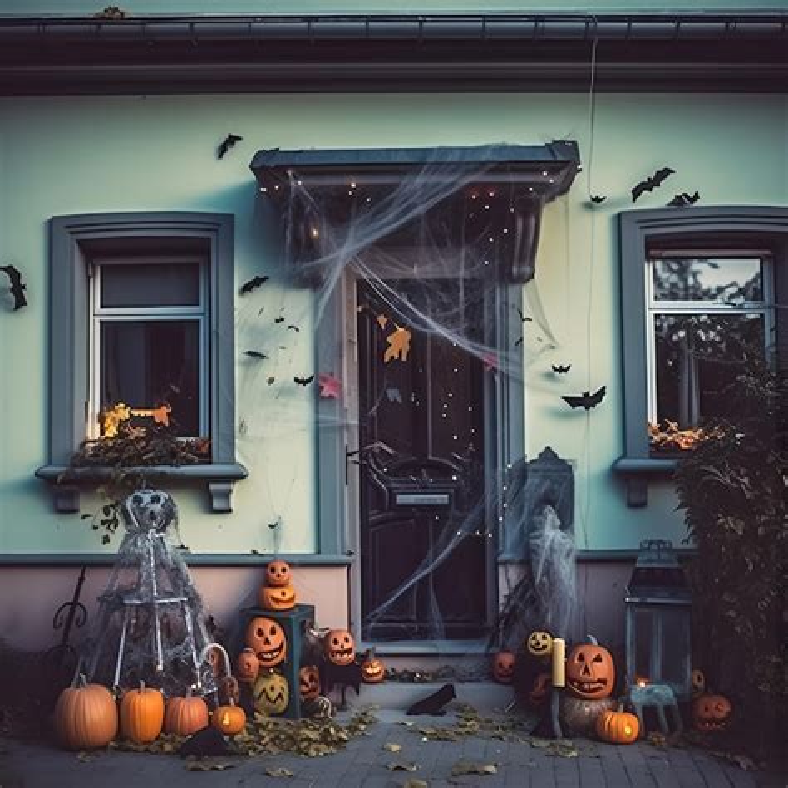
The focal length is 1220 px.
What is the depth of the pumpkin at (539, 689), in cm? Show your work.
Opposite edges: (543, 673), (536, 708)
Actual span ≈ 20.4 cm
Span in the image = √((543 - 536)² + (708 - 673)²) = 36 px
Depth = focal length × actual span / span in the image = 1220 × 20.4 / 36 = 691.3 cm
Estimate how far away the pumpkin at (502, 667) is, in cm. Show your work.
Opposite edges: (504, 651), (504, 683)
Actual span ≈ 19.8 cm
Span in the image = 683 - 651 = 32 px
Depth = focal length × actual span / span in the image = 1220 × 19.8 / 32 = 754.9 cm
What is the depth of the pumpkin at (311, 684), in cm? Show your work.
Opposite edges: (308, 664), (311, 700)
Actual span ≈ 21.1 cm
Span in the image = √((311 - 308)² + (700 - 664)²) = 36 px
Depth = focal length × actual span / span in the image = 1220 × 21.1 / 36 = 715.1 cm
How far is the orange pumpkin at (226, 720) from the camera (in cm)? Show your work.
Opposite edges: (211, 720), (246, 720)
Actual span ≈ 19.4 cm
Span in the image = 246 - 211 = 35 px
Depth = focal length × actual span / span in the image = 1220 × 19.4 / 35 = 676.2 cm
